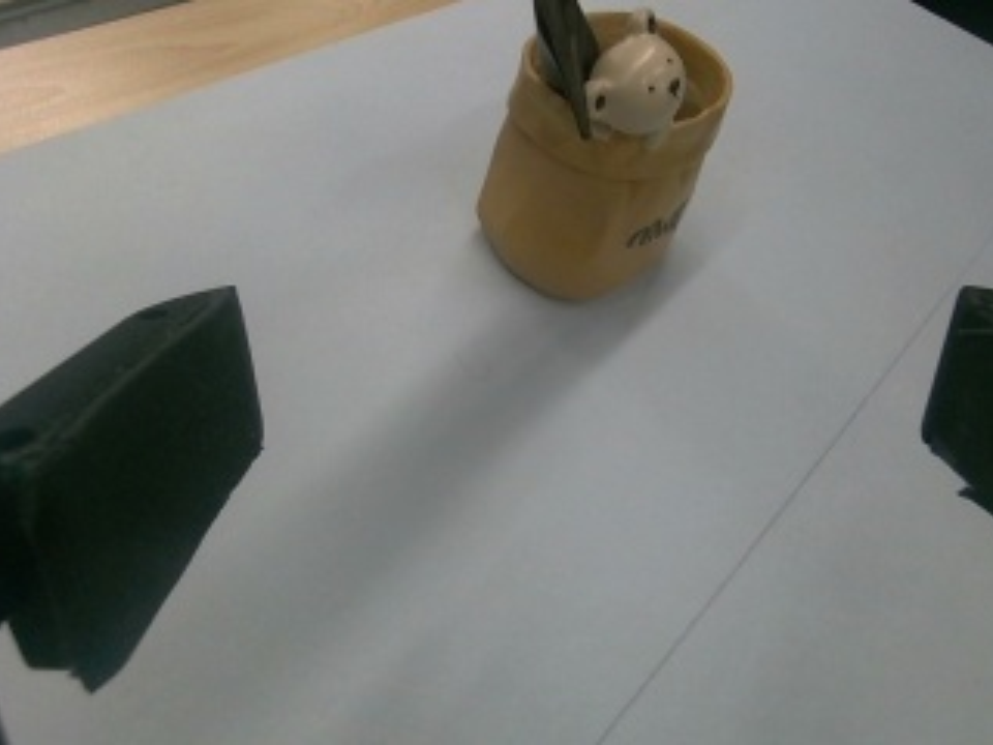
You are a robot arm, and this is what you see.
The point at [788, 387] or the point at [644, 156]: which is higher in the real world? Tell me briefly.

The one that's higher is the point at [644, 156].

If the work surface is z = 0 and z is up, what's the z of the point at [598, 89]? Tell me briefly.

The point at [598, 89] is 9.5 cm above the work surface.

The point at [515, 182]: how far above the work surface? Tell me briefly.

The point at [515, 182] is 4.2 cm above the work surface.

